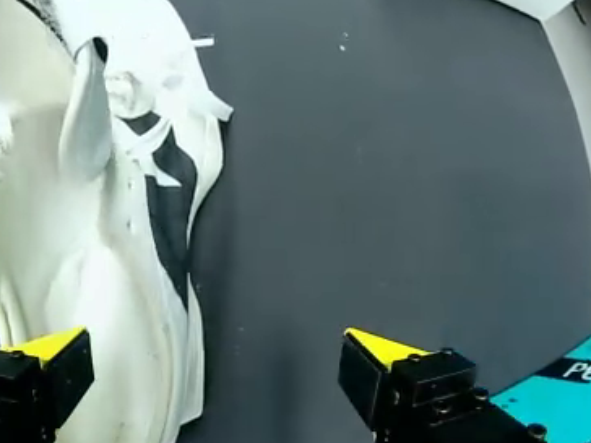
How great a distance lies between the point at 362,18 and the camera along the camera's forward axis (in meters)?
0.25

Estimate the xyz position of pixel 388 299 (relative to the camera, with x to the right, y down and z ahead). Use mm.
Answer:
(65, 52, 225)

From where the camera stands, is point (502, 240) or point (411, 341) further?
point (502, 240)

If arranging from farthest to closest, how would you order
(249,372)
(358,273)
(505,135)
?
(505,135) → (358,273) → (249,372)

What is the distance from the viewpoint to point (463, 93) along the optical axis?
266mm

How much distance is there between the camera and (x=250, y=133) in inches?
8.48

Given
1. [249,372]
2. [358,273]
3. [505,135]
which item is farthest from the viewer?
[505,135]

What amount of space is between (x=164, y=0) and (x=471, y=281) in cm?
31.8

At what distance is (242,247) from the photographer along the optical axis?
206 mm

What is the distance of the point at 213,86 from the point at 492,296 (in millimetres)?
269

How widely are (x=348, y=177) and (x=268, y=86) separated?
0.268ft

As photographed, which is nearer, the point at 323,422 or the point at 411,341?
the point at 323,422

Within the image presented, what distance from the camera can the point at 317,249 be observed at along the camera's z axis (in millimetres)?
217

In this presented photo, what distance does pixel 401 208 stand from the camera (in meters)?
0.23

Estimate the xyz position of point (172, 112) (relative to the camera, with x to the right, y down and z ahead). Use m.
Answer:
(-0.073, -0.067, 0.193)

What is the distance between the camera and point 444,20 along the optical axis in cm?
27.6

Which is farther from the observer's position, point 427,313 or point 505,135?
point 505,135

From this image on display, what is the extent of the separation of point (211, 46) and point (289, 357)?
0.22 metres

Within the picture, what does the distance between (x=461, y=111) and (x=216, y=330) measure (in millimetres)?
258

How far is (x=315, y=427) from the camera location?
20.3cm

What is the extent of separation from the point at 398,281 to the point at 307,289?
6.6 centimetres

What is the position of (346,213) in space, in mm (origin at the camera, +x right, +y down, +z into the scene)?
(34, -5, 224)

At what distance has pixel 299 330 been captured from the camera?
0.21 metres
